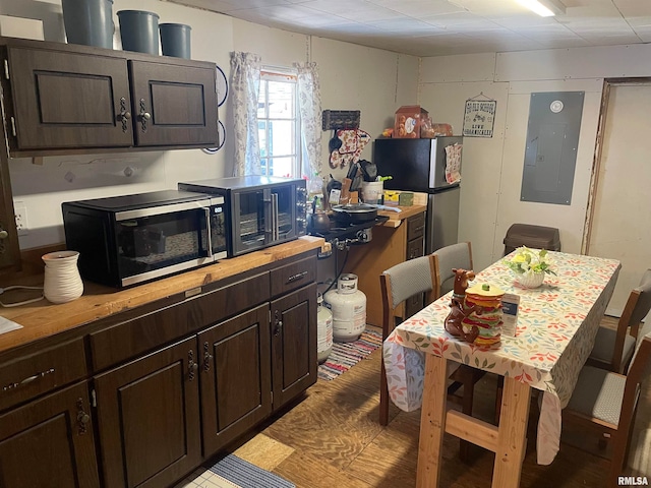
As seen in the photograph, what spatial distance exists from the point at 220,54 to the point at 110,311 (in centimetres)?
177

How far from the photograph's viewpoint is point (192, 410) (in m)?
2.10

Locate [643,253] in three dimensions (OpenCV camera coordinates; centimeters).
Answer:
(271, 8, 418)

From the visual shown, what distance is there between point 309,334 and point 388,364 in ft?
2.53

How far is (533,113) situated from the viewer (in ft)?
14.5

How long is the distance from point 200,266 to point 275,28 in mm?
1884

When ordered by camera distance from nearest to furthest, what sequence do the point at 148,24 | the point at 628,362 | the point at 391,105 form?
the point at 148,24 → the point at 628,362 → the point at 391,105

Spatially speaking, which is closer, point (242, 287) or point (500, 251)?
point (242, 287)

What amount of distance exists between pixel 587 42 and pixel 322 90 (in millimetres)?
2111

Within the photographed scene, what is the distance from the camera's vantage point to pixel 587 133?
4188mm

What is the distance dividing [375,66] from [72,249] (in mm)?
3149

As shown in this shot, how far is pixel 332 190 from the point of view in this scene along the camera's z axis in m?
3.83

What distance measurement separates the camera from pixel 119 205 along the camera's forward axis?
193cm

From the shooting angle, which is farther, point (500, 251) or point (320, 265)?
point (500, 251)

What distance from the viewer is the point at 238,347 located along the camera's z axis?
228 centimetres

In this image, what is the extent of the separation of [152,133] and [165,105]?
145 mm

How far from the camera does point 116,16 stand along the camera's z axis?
7.50ft

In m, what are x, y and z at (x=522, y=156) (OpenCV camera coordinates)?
(1.82, -0.82, 4.53)

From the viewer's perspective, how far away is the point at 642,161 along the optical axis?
13.4ft

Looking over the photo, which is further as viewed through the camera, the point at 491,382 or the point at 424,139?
the point at 424,139

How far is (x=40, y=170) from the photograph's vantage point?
2.08 m

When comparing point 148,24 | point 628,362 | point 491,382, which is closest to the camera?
point 148,24

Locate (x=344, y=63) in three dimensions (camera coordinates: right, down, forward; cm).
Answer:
(15, -145, 394)
